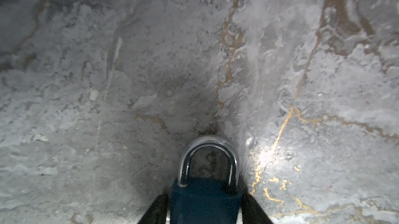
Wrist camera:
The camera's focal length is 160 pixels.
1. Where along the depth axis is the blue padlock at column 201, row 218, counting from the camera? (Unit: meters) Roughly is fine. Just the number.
0.08
